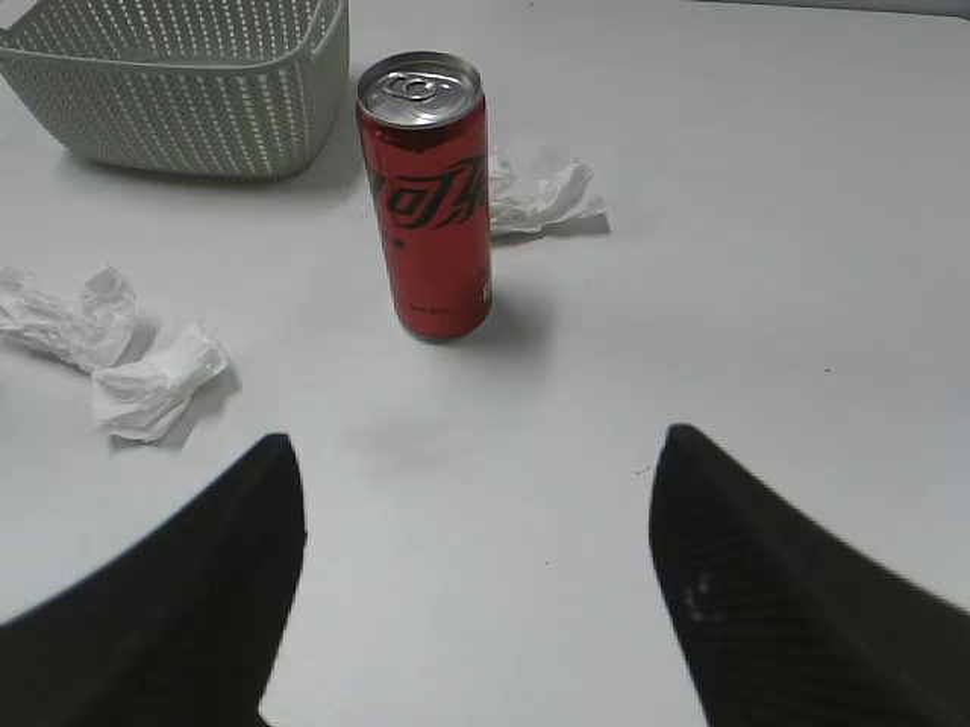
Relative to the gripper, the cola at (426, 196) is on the left.
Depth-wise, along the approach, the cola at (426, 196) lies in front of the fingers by 21.9 centimeters.
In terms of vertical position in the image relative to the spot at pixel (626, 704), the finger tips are further up.
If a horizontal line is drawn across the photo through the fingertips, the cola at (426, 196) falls above it.
